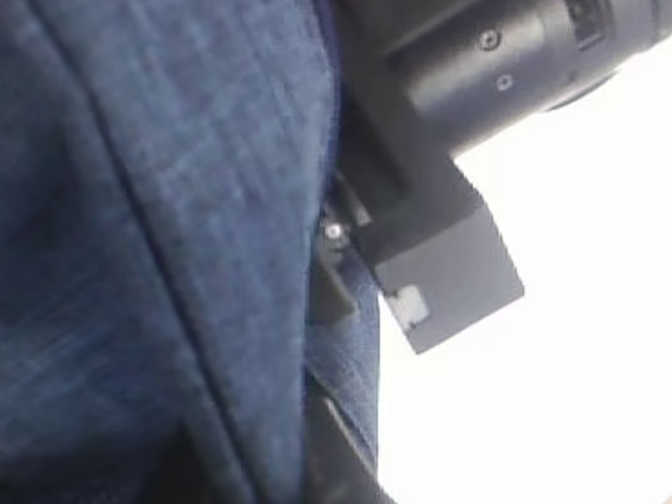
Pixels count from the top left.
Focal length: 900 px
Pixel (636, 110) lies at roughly 13.4 in from the camera.
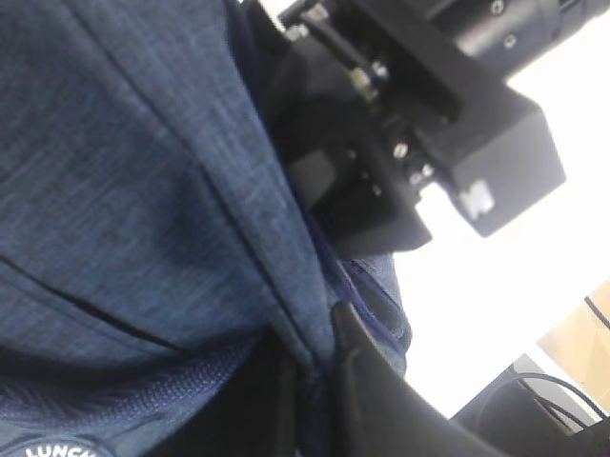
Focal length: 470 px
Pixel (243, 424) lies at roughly 2.7 in from the camera.
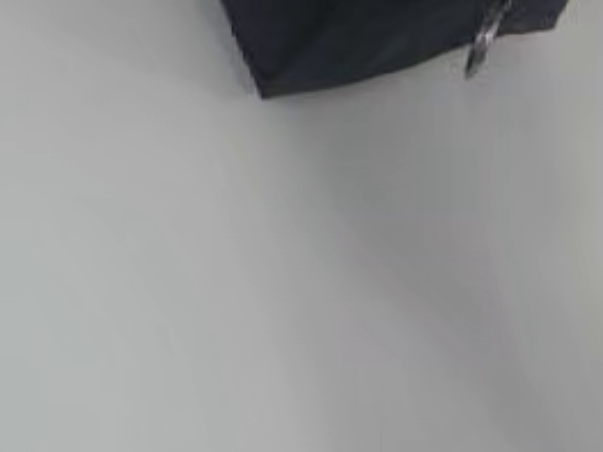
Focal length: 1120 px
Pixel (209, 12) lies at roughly 16.6 in from the camera.
